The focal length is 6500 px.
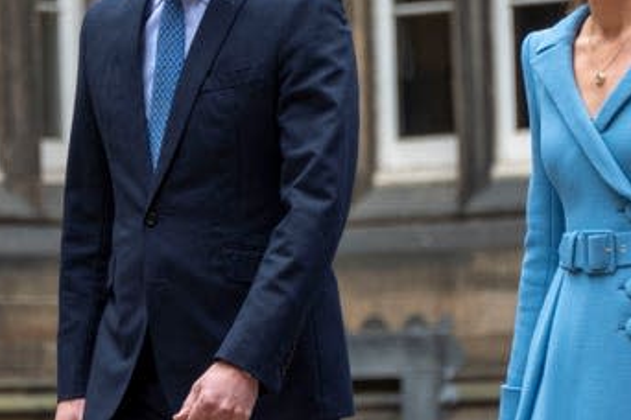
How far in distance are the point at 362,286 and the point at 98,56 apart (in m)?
15.3

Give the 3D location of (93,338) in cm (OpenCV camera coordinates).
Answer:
(-36, 21, 1062)

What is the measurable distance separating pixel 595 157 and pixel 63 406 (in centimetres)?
112

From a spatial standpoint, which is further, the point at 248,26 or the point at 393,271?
the point at 393,271

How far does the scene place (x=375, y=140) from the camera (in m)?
26.6

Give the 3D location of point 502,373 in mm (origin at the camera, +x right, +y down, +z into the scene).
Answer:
(721, 629, 25079)

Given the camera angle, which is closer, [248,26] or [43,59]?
[248,26]

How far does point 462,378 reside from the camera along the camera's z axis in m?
24.8

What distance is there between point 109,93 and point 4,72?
14.9 meters

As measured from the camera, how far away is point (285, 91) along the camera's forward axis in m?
10.2

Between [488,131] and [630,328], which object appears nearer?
[630,328]

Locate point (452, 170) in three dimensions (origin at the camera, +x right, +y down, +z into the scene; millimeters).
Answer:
(553, -160, 26188)

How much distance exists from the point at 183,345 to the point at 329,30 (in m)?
0.56

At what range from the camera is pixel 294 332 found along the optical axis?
988 cm

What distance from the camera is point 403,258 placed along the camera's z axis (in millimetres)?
25847

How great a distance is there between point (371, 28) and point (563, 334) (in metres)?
16.6

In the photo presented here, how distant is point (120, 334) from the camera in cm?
1033

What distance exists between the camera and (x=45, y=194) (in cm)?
2542

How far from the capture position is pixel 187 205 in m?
10.2

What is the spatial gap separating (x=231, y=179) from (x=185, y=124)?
0.44ft

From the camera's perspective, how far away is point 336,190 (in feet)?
32.7
